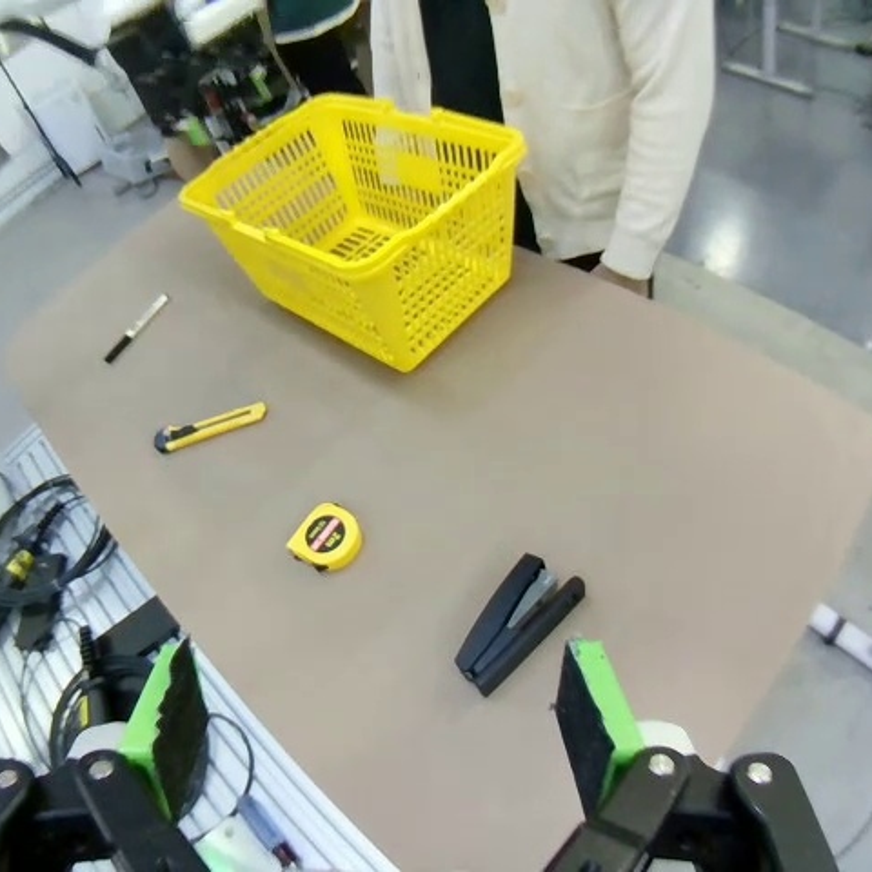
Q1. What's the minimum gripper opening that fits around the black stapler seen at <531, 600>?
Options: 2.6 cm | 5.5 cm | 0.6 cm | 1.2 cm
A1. 5.5 cm

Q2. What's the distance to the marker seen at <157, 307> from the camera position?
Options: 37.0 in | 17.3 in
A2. 37.0 in

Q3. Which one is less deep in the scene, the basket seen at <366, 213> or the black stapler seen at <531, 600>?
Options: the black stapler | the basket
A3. the black stapler

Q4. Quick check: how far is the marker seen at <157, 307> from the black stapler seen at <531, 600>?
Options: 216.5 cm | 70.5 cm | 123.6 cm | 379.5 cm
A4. 70.5 cm

